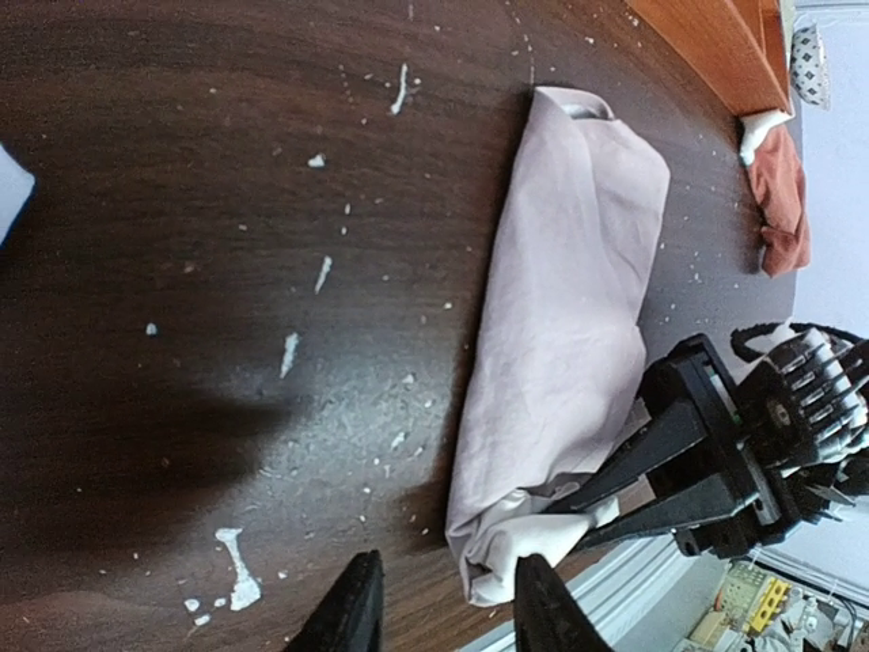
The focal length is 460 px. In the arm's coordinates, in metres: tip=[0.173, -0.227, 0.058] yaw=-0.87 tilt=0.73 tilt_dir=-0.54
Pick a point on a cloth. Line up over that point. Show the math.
Cloth: pixel (560, 366)
Going straight down, the gripper lands at: (345, 484)
Gap right in the image ≈ 0.079 m
Gap up in the image ≈ 0.027 m
Image right, in the arm's axes = (cos(yaw), sin(yaw)) = (cos(-0.87), sin(-0.87)) = (0.645, -0.764)
Image up, in the arm's axes = (-sin(yaw), cos(yaw)) = (0.764, 0.645)
Move = gap right × image right + gap up × image up = 0.079 × (0.645, -0.764) + 0.027 × (0.764, 0.645) = (0.072, -0.043) m
New position = tip + move = (0.173, -0.227) + (0.072, -0.043) = (0.245, -0.270) m
Distance to move = √(0.072² + (-0.043)²) = 0.084 m
Lined up to begin with (within 0.02 m)? 0.084 ≥ 0.02, so no
